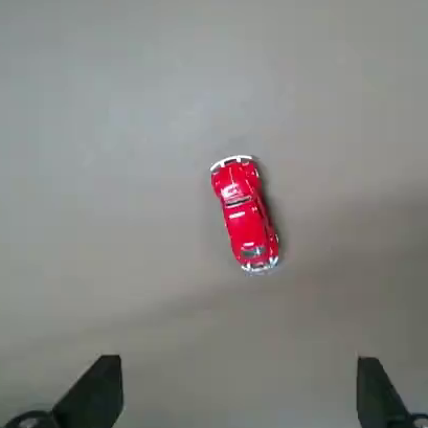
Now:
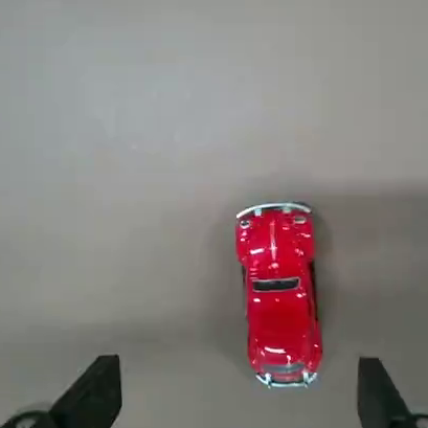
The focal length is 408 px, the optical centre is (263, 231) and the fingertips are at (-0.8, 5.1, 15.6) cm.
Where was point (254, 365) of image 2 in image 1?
[239, 259]
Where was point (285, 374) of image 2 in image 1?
[257, 257]
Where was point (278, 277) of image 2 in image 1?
[238, 198]
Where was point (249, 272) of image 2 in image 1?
[223, 202]
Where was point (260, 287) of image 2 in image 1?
[230, 206]
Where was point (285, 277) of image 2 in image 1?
[242, 197]
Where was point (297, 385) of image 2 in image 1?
[267, 268]
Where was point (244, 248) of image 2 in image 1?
[217, 186]
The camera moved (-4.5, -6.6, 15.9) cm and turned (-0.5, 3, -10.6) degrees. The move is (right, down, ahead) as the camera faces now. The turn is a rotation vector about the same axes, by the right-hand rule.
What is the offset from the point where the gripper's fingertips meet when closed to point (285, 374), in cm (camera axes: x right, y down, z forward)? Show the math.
Match in image 1: (257, 257)
Lens distortion: small
Corrected for the turn = (257, 257) rotated by (0.5, -3, 10.6) degrees = (231, 250)
Parallax in y = 250 - 374 = -124 px
Pixels from centre = 250 - 231 = 19 px
Depth = (focal length · move down - pixels from centre · move ahead) / parallax = (408 · (-6.6) - 19 · 15.9) / (-124) = (-2692.8 - 302.1) / (-124) = -2994.9 / (-124) = 24.2 cm
Right of the camera = (x - centre x) · depth / focal length = (285 - 263) · 24.2 / 408 = 1.3 cm
Down from the camera = (y - centre y) · depth / focal length = (374 - 231) · 24.2 / 408 = 8.5 cm
From the fingertips = (right, down, depth) - fingertips = (1.3, 8.5, 24.2) - (-0.8, 5.1, 15.6) = (2.1, 3.4, 8.6) cm
Between the fingers? no
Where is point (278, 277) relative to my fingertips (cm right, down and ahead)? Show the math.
Match in image 1: (238, 198)
Lens distortion: small
Corrected for the turn = (238, 198) rotated by (0.5, -3, 10.6) degrees = (223, 188)
Parallax in y = 188 - 277 = -89 px
Pixels from centre = 188 - 231 = -43 px
Depth = (focal length · move down - pixels from centre · move ahead) / parallax = (408 · (-6.6) - (-43) · 15.9) / (-89) = (-2692.8 - (-683.7)) / (-89) = -2009.1 / (-89) = 22.6 cm
Right of the camera = (x - centre x) · depth / focal length = (278 - 263) · 22.6 / 408 = 0.8 cm
Down from the camera = (y - centre y) · depth / focal length = (277 - 231) · 22.6 / 408 = 2.5 cm
From the fingertips = (right, down, depth) - fingertips = (0.8, 2.5, 22.6) - (-0.8, 5.1, 15.6) = (1.6, -2.6, 7.0) cm
Between the fingers? no
